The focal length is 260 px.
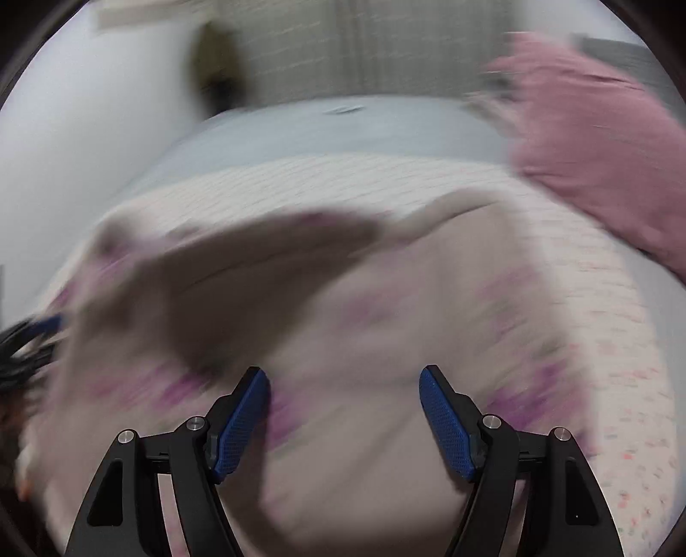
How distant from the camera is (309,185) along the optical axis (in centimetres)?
37.0

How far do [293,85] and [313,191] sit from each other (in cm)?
213.4

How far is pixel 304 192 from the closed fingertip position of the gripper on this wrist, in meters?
0.301

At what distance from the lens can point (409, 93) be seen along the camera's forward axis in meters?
1.632

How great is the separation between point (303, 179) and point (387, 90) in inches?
79.05

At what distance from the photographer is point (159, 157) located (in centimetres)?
84.5

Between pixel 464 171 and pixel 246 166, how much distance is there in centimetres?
43.1

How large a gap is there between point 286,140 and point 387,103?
0.623 meters

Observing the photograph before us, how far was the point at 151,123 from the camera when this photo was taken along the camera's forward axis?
1.253 m

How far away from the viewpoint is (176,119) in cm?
147.8

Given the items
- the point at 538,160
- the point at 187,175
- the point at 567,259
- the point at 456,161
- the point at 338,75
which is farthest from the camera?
the point at 338,75

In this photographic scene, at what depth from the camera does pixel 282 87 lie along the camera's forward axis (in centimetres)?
167.6

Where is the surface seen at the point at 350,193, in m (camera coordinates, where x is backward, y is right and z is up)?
(-0.341, 0.009, 0.143)

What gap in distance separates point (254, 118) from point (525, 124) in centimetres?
110.3

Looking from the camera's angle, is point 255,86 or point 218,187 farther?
point 255,86

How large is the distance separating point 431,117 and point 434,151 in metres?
0.384

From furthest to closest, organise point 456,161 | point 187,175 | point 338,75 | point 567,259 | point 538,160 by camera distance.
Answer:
point 338,75 → point 187,175 → point 456,161 → point 538,160 → point 567,259

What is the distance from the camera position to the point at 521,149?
0.328m

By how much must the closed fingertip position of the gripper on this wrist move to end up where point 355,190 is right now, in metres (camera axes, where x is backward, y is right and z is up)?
(-0.218, 0.015, 0.188)

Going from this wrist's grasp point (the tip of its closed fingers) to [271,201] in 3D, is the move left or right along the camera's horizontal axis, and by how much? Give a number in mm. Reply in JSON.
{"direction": "left", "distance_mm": 103}

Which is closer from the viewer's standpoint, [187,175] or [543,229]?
[543,229]

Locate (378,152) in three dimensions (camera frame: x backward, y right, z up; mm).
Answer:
(-448, 67, 279)

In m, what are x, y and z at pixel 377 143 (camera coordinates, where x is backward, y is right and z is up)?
(-0.486, 0.072, 0.326)

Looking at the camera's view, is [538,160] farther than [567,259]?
Yes

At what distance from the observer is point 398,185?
1.147 ft

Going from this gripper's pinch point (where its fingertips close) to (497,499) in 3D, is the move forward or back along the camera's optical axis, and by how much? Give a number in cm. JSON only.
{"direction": "back", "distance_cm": 8.4}

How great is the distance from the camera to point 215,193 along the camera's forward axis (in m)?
0.408
